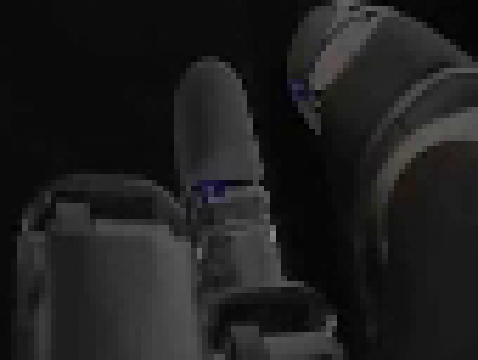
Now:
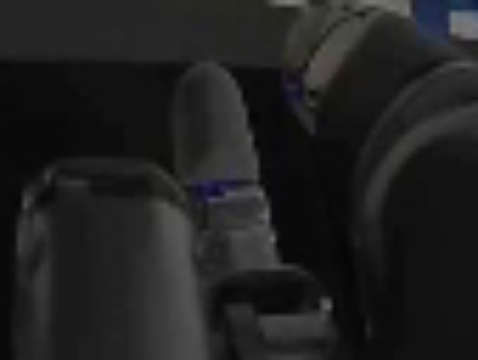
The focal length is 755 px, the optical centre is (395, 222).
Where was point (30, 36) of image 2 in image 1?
out of view
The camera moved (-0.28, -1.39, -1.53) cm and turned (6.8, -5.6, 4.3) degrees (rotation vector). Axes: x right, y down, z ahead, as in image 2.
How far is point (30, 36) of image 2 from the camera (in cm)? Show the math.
Match in image 1: out of view, so can't triangulate
Depth ≈ 32.6 cm
